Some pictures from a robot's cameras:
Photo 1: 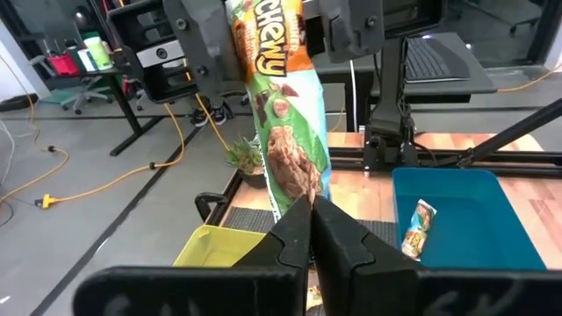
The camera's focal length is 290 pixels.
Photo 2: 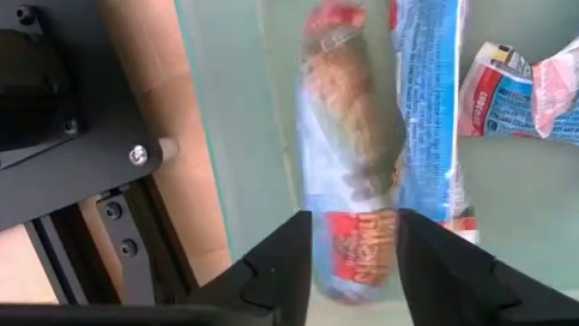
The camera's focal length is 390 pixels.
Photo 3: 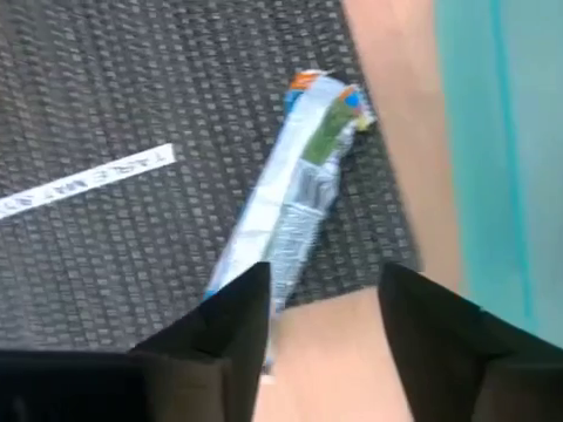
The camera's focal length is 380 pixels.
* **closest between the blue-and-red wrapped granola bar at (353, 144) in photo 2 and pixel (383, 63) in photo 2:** blue-and-red wrapped granola bar at (353, 144) in photo 2
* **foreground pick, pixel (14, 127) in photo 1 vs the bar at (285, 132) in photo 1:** bar at (285, 132) in photo 1
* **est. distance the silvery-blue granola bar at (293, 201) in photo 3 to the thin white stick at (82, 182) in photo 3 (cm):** 11
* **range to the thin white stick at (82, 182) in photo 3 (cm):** 18
